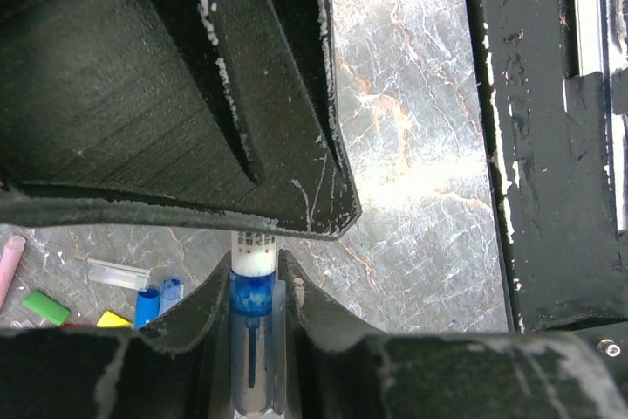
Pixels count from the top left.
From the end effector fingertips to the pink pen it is 19.6 centimetres.
